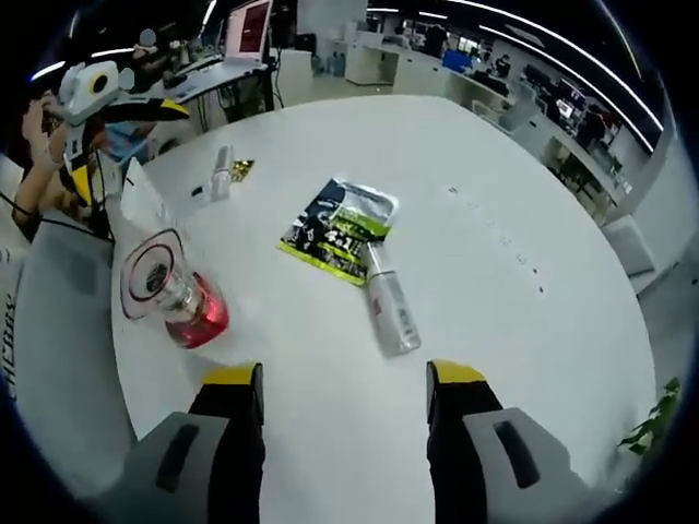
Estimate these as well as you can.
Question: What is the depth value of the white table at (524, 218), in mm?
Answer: approximately 357 millimetres

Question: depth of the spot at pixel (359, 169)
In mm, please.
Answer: approximately 375 millimetres

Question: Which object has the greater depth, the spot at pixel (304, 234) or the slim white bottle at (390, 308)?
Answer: the spot at pixel (304, 234)

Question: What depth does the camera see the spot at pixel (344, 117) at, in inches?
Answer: approximately 19.7 inches

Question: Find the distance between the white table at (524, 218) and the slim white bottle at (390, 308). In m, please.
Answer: approximately 0.371 metres

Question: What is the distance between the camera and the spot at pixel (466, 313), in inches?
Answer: approximately 9.7 inches

